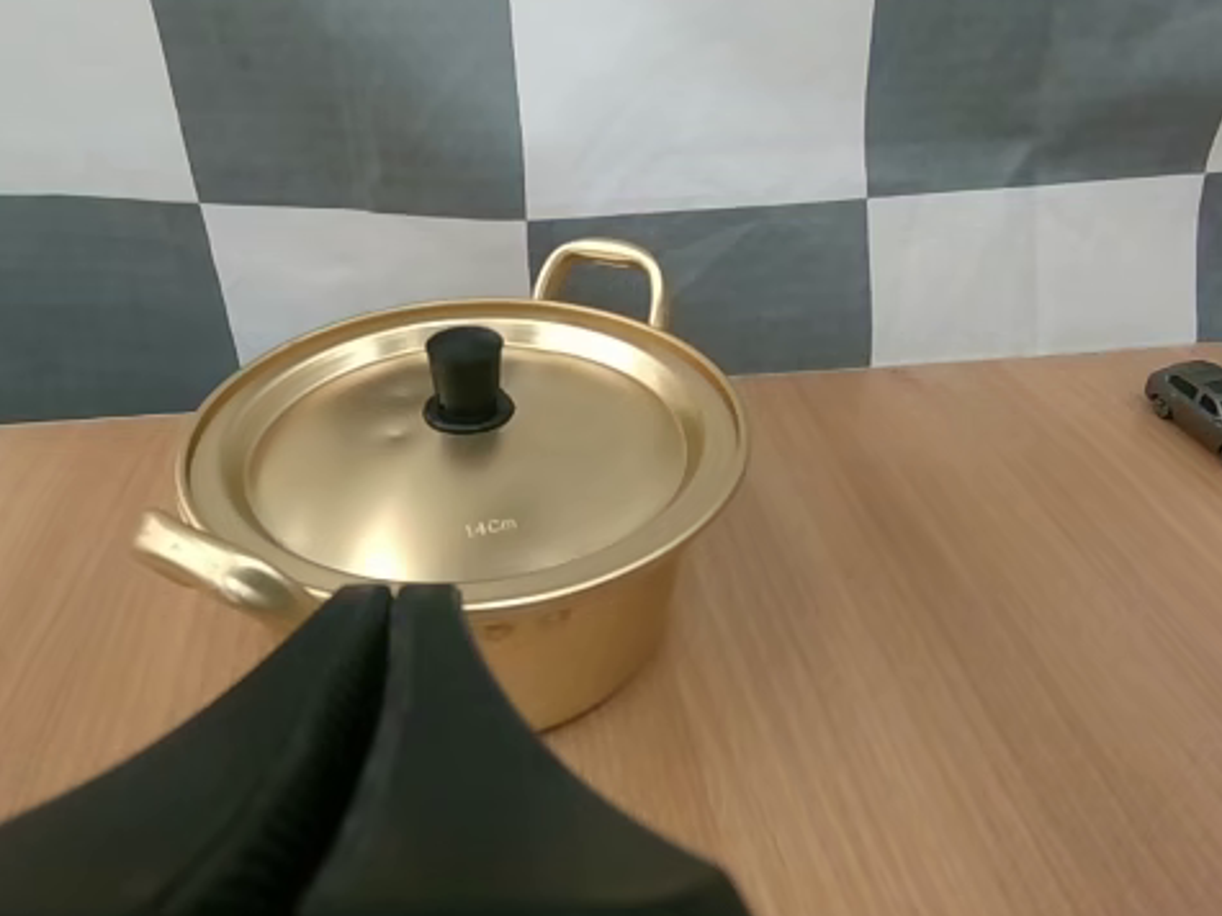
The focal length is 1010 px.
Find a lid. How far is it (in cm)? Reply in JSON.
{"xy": [515, 451], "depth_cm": 29.0}
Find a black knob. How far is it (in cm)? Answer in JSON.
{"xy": [464, 353], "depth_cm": 29.4}
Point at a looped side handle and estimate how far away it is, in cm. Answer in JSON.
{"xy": [582, 250], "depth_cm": 37.7}
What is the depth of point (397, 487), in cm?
28.2
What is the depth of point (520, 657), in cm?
25.6
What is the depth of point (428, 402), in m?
0.309
